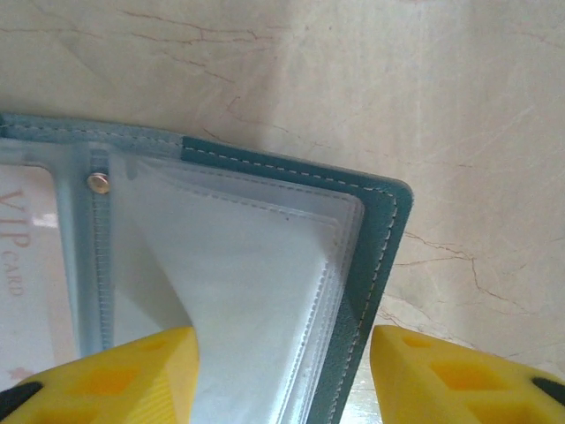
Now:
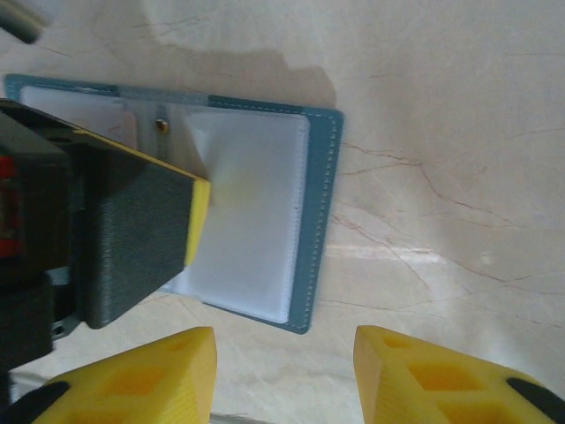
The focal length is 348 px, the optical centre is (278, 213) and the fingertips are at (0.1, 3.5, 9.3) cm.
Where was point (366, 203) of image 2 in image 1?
[410, 294]
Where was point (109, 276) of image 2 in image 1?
out of view
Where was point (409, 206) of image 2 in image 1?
[449, 297]
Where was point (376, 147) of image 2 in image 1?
[439, 239]
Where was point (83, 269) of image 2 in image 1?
out of view
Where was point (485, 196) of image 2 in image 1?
[514, 289]
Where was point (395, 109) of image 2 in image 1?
[469, 203]
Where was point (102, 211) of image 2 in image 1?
out of view
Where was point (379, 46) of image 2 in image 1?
[478, 133]
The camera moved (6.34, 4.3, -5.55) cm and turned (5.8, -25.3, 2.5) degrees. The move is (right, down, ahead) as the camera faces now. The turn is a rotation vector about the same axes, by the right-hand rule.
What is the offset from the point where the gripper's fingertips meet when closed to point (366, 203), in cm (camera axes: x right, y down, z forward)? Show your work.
Match in image 1: (410, 294)
Lens distortion: small
Without the rotation = (410, 294) rotated by (-5.8, 25.3, -2.5) degrees = (657, 357)
Shift in x = 657 - 366 = 291 px
Pixels from centre = 657 - 278 = 379 px
Depth = (focal length × move right - pixels from centre × move ahead) / shift = (348 × 6.34 - 379 × (-5.55)) / 291 = (2206.32 - (-2103.45)) / 291 = 4309.77 / 291 = 14.8 cm
Right of the camera = (x - centre x) × depth / focal length = (366 - 278) × 14.8 / 348 = 3.7 cm
Down from the camera = (y - centre y) × depth / focal length = (203 - 213) × 14.8 / 348 = -0.4 cm
Offset = (right, down, depth) - fingertips = (3.7, -0.4, 14.8) - (0.1, 3.5, 9.3) = (3.6, -3.9, 5.5) cm
Between the fingers? no
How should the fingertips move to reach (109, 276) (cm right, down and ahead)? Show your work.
Match in image 1: out of view, so can't triangulate
Depth by eye ≈ 10.5 cm
Right of the camera = (x - centre x) × depth / focal length = (109 - 278) × 10.5 / 348 = -5.1 cm
Down from the camera = (y - centre y) × depth / focal length = (276 - 213) × 10.5 / 348 = 1.9 cm
Offset = (right, down, depth) - fingertips = (-5.1, 1.9, 10.5) - (0.1, 3.5, 9.3) = (-5.2, -1.6, 1.2) cm
Between the fingers? no
